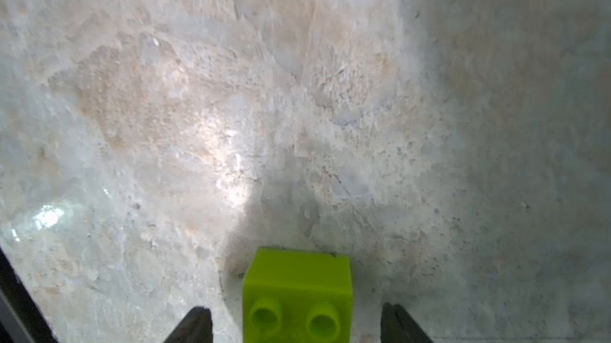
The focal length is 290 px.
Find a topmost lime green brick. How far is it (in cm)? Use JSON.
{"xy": [295, 285], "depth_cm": 8.4}
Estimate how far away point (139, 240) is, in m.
0.11
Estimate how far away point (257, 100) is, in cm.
9.3
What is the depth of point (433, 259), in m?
0.10
